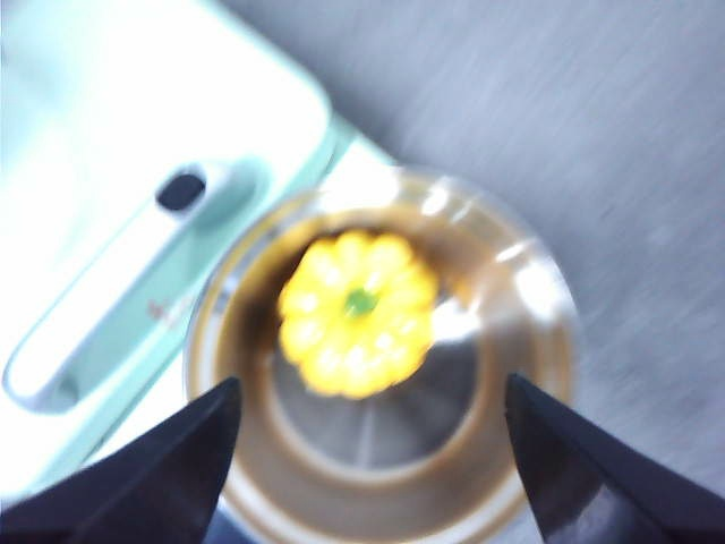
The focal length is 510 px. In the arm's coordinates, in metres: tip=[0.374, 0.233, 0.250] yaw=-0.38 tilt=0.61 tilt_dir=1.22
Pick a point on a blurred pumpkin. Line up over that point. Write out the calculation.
Blurred pumpkin: at (357, 313)
Going straight down, the gripper lands at: (375, 394)
Gap right in the image ≈ -0.009 m
Gap up in the image ≈ 0.035 m
Image right, in the arm's axes = (cos(yaw), sin(yaw)) = (cos(-0.38), sin(-0.38)) = (0.929, -0.371)
Image up, in the arm's axes = (-sin(yaw), cos(yaw)) = (0.371, 0.929)
Move = gap right × image right + gap up × image up = -0.009 × (0.929, -0.371) + 0.035 × (0.371, 0.929) = (0.005, 0.036) m
Goal = tip + move = (0.374, 0.233) + (0.005, 0.036) = (0.379, 0.269) m
Length of the move = √(0.005² + 0.036²) = 0.036 m
Lined up before moving (within 0.02 m)? 0.036 ≥ 0.02, so no
